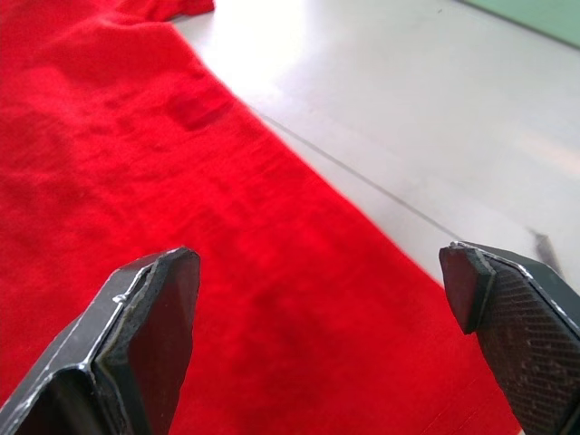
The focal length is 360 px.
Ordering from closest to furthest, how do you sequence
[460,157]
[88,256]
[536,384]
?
[536,384]
[88,256]
[460,157]

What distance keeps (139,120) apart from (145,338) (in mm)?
149

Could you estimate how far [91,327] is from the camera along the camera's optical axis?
59 millimetres

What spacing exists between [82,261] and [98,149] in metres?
0.060

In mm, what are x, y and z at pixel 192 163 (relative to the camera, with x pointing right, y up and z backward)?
(-46, 24, -168)

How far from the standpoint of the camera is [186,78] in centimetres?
19.9

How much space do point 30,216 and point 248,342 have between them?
10.7 cm

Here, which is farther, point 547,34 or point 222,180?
point 547,34

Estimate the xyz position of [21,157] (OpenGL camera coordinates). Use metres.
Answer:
(-0.126, 0.027, -0.163)

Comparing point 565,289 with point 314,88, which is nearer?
point 565,289

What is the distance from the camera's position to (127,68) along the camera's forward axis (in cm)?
20.1

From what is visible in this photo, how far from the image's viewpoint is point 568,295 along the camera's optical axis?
2.54 inches

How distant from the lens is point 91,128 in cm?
17.7

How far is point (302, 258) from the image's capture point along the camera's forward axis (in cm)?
14.2

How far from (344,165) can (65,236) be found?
0.417 feet

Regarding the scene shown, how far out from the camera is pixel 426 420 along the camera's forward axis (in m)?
0.110

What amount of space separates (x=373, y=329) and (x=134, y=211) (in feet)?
0.357

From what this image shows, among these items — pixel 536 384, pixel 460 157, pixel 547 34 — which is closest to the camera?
pixel 536 384

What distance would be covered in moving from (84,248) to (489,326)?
0.142 meters

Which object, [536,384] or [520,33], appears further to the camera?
[520,33]

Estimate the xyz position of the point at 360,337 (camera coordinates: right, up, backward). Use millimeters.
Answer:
(25, -44, -126)

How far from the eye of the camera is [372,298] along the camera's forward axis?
13.3 cm

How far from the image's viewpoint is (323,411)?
0.370 ft
